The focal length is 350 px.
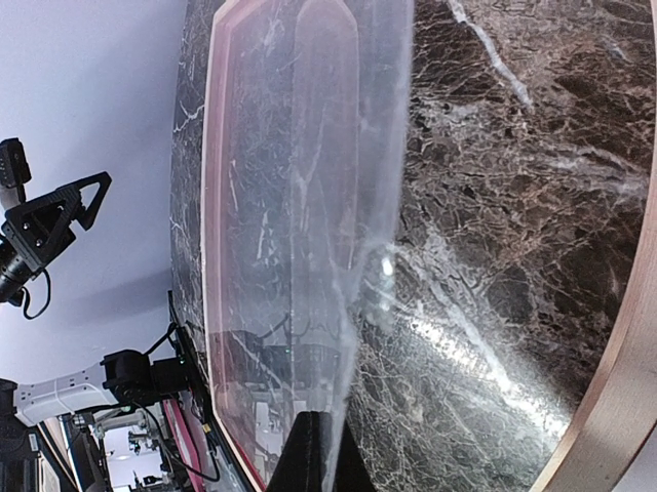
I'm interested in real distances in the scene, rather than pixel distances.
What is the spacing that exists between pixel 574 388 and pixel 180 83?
1.990 feet

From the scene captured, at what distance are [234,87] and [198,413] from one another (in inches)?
19.99

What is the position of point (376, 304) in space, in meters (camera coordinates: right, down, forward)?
(0.025, 0.025, 0.150)

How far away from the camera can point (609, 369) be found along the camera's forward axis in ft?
0.220

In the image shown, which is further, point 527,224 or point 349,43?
point 349,43

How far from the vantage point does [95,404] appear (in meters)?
0.461

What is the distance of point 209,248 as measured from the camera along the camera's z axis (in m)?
0.343

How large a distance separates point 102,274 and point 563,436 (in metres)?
0.740

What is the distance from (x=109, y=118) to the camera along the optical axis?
20.42 inches

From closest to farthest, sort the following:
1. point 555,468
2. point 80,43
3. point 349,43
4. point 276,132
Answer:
point 555,468 < point 349,43 < point 276,132 < point 80,43

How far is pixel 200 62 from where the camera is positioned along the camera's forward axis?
0.385m

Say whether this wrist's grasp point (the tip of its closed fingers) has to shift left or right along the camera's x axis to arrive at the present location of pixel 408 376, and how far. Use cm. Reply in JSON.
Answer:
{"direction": "right", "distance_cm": 3.6}

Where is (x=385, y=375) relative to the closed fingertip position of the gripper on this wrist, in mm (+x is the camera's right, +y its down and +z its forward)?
(29, 6, 55)

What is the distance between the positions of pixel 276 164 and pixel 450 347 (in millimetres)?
153

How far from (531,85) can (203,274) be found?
13.14 inches

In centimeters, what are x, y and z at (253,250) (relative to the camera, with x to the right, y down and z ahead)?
(-5.0, 0.3, 26.3)

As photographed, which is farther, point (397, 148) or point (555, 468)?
point (397, 148)

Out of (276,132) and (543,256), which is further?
(276,132)

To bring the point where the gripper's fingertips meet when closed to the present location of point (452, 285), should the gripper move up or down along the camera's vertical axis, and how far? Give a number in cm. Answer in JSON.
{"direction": "up", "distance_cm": 3.9}

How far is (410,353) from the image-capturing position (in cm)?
13.4

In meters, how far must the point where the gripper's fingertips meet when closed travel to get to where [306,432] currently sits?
0.018

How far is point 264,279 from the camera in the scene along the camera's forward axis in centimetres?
24.9

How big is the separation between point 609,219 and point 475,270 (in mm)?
47

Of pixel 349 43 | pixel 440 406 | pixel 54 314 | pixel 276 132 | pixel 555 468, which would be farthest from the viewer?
pixel 54 314

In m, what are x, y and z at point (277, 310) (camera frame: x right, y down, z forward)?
(-0.028, 0.043, 0.237)

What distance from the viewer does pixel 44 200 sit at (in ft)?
0.843

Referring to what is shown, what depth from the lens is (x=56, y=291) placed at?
0.570 metres
